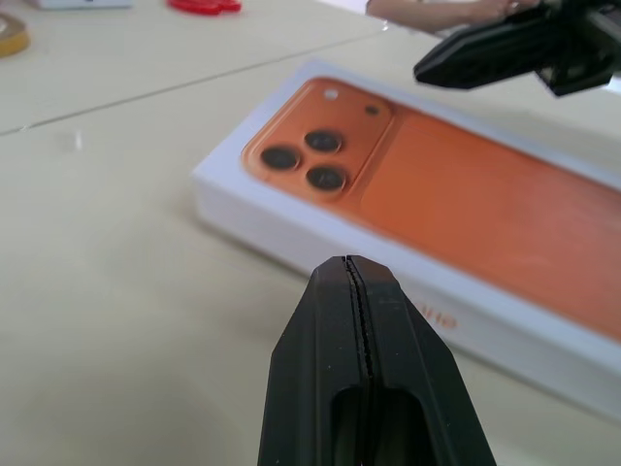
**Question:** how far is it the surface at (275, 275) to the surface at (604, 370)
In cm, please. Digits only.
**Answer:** 11.0

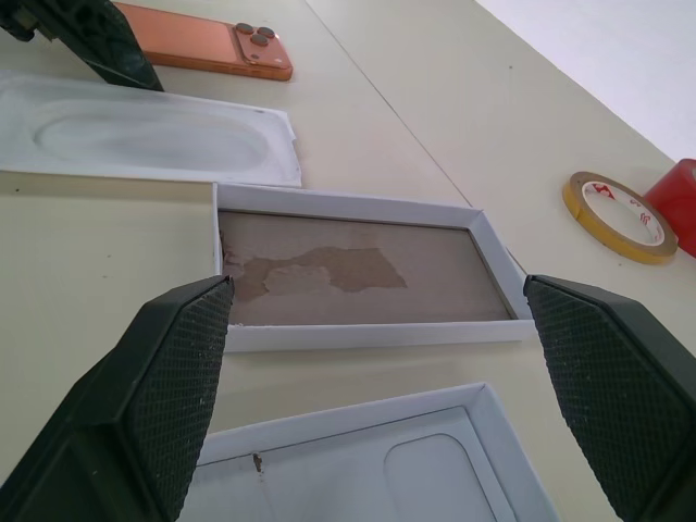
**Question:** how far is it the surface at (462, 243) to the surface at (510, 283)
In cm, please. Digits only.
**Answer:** 4.1

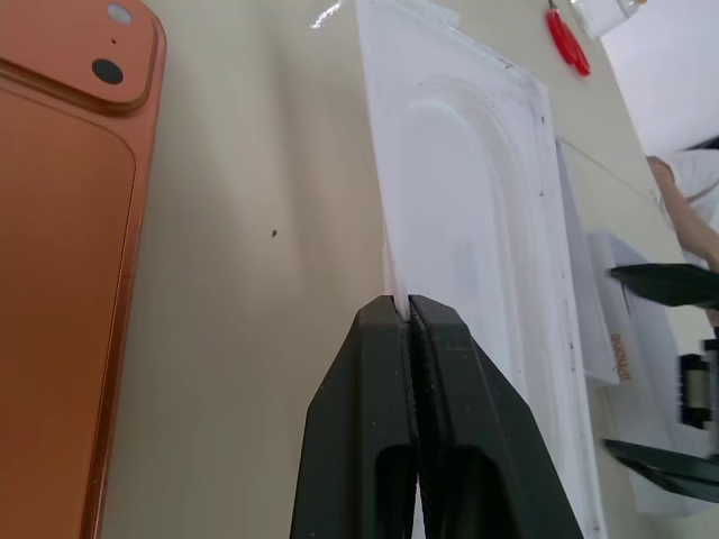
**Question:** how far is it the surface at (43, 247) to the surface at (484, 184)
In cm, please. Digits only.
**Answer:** 13.5

